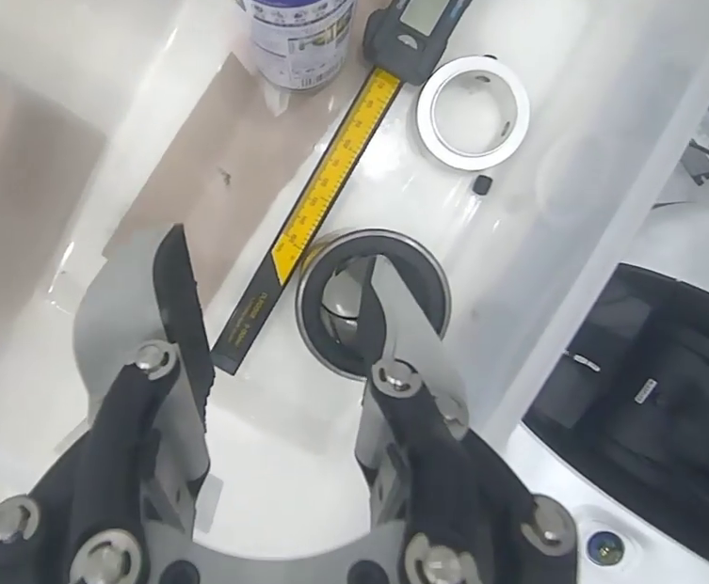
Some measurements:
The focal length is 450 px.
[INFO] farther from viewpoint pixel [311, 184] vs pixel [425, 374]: pixel [311, 184]
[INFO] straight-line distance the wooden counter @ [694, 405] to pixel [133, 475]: no wooden counter in view
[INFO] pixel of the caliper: [339, 143]
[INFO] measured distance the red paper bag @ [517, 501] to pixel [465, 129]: not in the image
